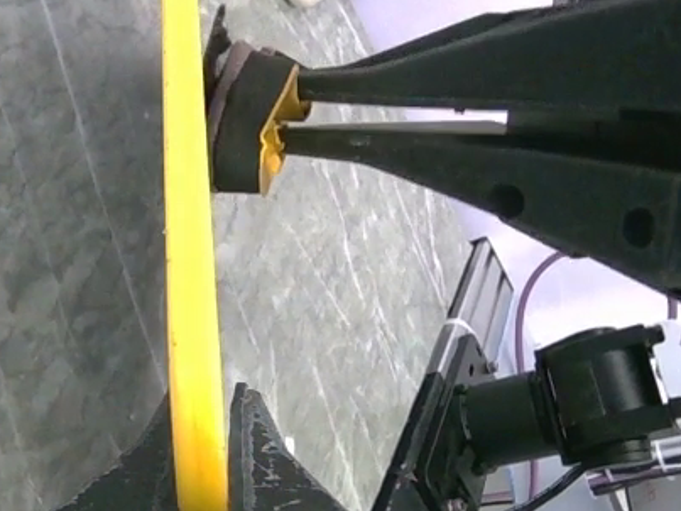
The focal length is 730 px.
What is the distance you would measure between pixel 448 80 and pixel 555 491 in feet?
1.440

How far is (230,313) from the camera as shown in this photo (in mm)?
365

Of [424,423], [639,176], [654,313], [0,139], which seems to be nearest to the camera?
[639,176]

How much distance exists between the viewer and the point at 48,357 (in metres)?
0.256

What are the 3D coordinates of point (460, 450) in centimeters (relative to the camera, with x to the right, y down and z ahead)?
(8.4, 14.0, 52.3)

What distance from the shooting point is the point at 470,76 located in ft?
0.553

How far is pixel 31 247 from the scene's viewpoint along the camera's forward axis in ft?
0.881

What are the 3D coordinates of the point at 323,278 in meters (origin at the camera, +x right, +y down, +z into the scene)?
(-0.012, 0.015, 0.463)

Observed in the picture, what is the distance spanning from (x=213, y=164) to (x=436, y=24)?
59.3 cm

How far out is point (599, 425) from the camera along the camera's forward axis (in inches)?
18.69

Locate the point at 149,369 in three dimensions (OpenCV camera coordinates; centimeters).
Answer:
(-8.1, 4.8, 30.0)

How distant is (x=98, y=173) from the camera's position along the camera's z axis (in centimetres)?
31.7

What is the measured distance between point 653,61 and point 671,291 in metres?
0.051

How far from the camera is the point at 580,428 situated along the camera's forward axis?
48.2 centimetres

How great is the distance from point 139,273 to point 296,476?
23.8 cm

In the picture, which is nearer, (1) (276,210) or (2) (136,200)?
(2) (136,200)

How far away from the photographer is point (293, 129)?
193mm

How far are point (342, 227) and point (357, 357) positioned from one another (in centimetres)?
9.6

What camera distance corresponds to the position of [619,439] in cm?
46.9

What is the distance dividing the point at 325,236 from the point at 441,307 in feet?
0.601

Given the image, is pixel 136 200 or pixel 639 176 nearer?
pixel 639 176

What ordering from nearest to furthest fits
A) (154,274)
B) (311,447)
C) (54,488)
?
(54,488) < (154,274) < (311,447)

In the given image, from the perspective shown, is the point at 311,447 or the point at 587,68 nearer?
the point at 587,68
